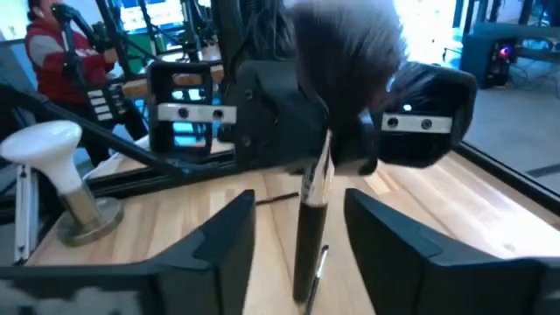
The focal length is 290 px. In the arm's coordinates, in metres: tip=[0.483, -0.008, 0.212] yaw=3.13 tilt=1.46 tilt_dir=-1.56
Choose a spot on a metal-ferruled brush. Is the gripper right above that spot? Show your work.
Metal-ferruled brush: at (348, 42)
Where the gripper would land: below the image
Gap right in the image ≈ 0.026 m
Gap up in the image ≈ 0.024 m
Image right, in the arm's axes = (cos(yaw), sin(yaw)) = (cos(3.13), sin(3.13)) = (-1.000, 0.012)
Image up, in the arm's axes = (-sin(yaw), cos(yaw)) = (-0.012, -1.000)
Move = gap right × image right + gap up × image up = 0.026 × (-1.000, 0.012) + 0.024 × (-0.012, -1.000) = (-0.026, -0.024) m
Target = tip + move = (0.483, -0.008) + (-0.026, -0.024) = (0.457, -0.032) m
Distance to move = √((-0.026)² + (-0.024)²) = 0.035 m
Lined up (within 0.02 m)? 0.035 ≥ 0.02, so no
